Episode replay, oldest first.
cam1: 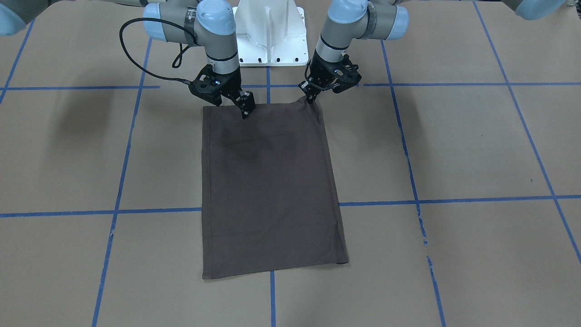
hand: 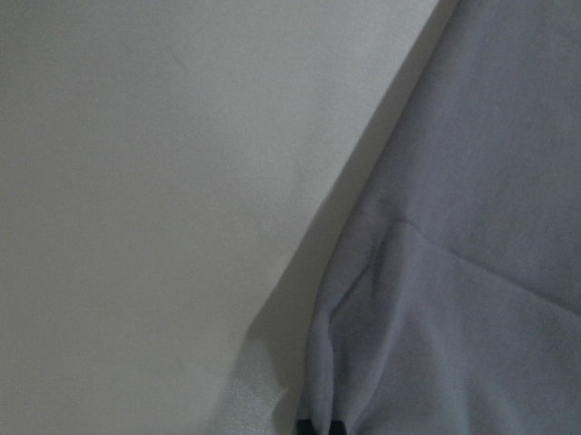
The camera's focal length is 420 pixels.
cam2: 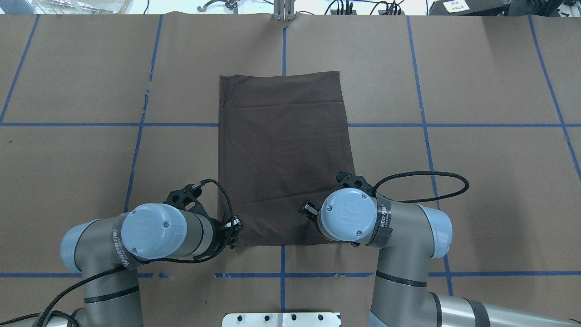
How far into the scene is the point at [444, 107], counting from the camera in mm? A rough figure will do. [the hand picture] 181
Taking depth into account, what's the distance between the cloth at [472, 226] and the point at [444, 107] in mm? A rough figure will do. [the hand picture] 54
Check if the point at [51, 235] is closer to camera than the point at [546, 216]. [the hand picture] yes
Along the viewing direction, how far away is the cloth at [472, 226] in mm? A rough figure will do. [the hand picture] 187
